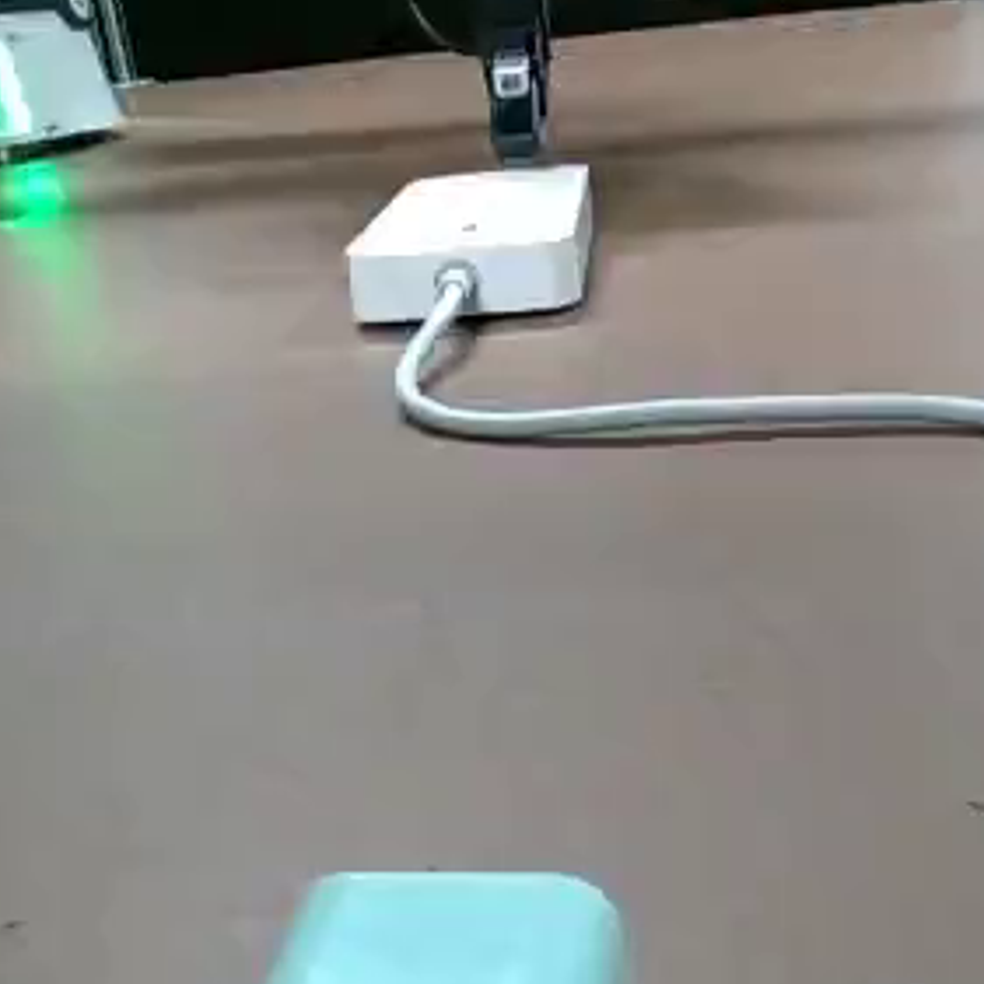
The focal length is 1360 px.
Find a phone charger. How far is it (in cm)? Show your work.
Location: (520, 222)
Edge pixels: (346, 253), (591, 235)
Span in pixels = sqrt((591 - 346)^2 + (253 - 235)^2) = 246 px
Actual span: about 9.1 cm
Depth = focal length * actual span / span in pixels = 1360 * 9.1 / 246 = 50.3 cm
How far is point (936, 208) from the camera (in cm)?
60.4
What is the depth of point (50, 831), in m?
0.23
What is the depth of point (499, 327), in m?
0.49
